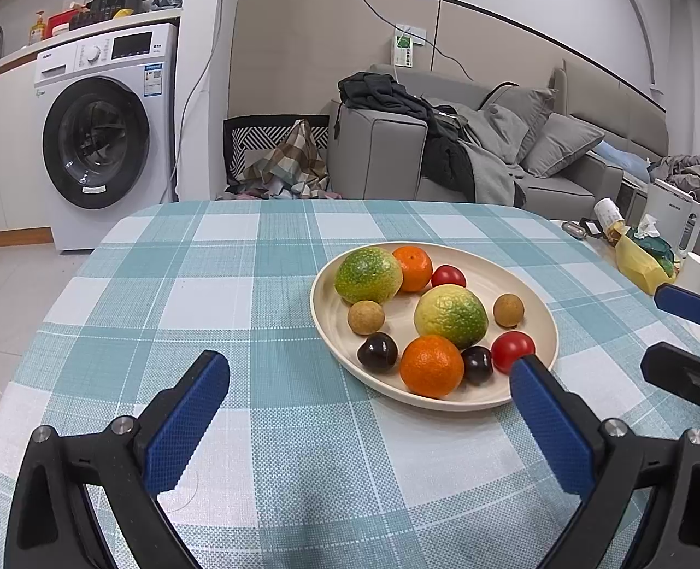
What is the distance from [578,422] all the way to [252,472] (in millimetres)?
154

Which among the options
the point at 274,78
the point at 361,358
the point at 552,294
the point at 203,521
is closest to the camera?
the point at 203,521

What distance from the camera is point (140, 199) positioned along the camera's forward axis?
1003mm

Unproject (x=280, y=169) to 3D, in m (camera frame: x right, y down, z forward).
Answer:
(-0.320, -0.511, 1.430)

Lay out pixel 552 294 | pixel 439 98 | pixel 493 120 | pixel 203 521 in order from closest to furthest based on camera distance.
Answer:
pixel 203 521 → pixel 552 294 → pixel 493 120 → pixel 439 98

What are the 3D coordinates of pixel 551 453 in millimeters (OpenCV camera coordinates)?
(56, 49, 74)

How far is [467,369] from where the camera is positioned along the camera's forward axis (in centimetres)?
20.5

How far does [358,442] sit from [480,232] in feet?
1.181

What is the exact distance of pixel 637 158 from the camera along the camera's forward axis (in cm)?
152.8

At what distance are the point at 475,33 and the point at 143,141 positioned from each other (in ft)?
5.578

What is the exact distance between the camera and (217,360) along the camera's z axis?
0.106 m

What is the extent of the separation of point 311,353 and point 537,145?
4.994ft

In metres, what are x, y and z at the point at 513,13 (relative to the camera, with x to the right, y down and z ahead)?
(0.942, -1.566, 1.306)

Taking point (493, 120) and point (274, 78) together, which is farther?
point (274, 78)

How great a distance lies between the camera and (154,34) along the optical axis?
0.714 metres

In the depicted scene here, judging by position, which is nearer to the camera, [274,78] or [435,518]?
[435,518]

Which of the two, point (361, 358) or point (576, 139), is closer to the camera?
point (361, 358)

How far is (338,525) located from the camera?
0.134 metres

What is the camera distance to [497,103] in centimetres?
128.0

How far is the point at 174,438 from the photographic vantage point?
0.073 meters

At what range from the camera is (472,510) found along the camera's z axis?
14.0cm

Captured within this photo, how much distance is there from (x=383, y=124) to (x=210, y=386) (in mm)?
944

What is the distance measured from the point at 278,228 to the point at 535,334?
30.1cm
